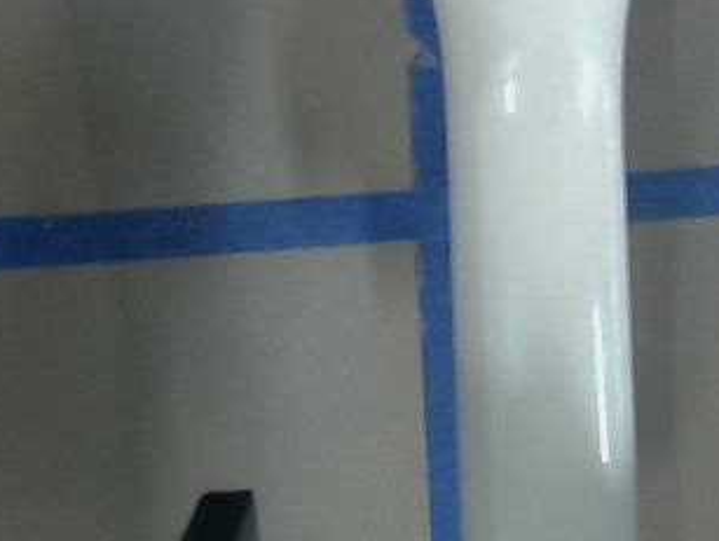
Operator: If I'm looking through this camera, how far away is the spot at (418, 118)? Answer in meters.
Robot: approximately 0.199 m
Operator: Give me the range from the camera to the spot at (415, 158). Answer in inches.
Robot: approximately 7.9 in
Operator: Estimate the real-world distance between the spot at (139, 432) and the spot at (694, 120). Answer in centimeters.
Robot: approximately 12.2 cm
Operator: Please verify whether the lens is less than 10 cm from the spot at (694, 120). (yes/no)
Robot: no
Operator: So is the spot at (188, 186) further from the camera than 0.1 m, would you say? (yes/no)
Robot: yes
